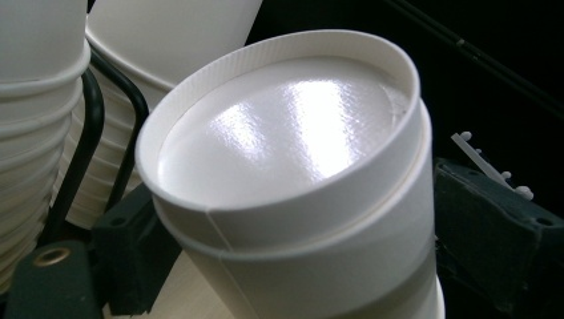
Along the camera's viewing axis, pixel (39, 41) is 78 millimetres out.
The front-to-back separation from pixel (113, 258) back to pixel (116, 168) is 98 millimetres.
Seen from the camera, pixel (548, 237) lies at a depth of 60 millimetres.
